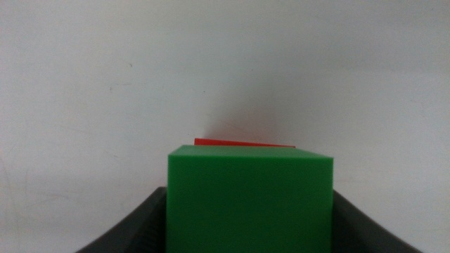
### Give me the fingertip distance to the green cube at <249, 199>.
Around 14 millimeters, I'd say.

